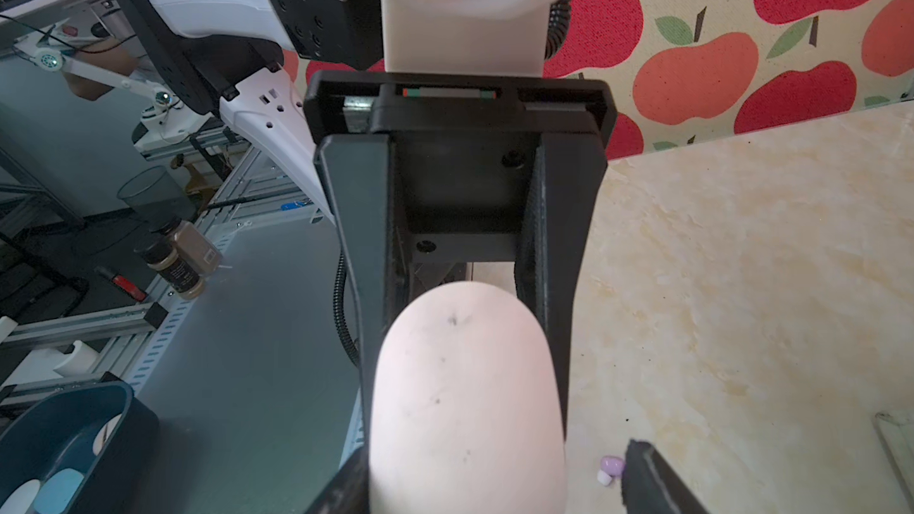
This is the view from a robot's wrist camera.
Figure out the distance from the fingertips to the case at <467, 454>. around 0.9 in
